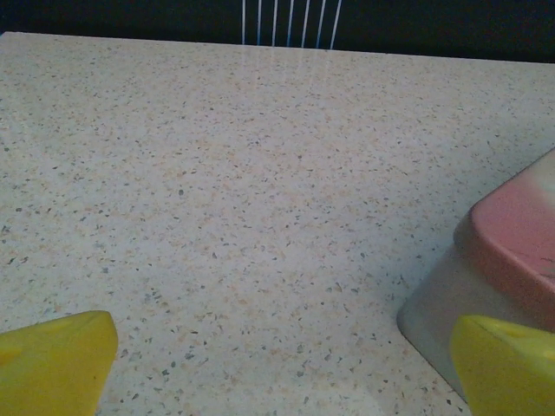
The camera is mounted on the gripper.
Seen from the camera, point (424, 236) lies at a depth of 22 cm.
The camera is separated from point (449, 185) by 26 cm.
The camera is separated from point (61, 244) by 20 cm.
The image puts point (532, 97) at a depth of 37 cm.
